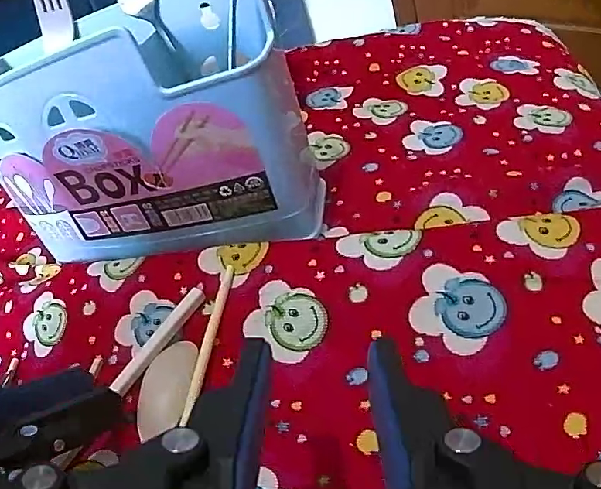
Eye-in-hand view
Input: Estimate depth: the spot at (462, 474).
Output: Roughly 7.2 cm
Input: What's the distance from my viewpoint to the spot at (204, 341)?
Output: Roughly 20.8 cm
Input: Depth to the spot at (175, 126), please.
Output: Roughly 20.5 cm
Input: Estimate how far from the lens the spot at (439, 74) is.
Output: Roughly 33.1 cm
